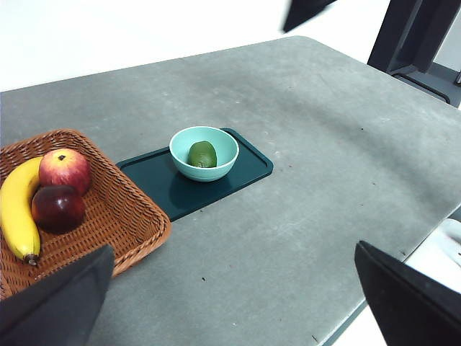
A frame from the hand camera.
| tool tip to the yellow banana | 418 mm |
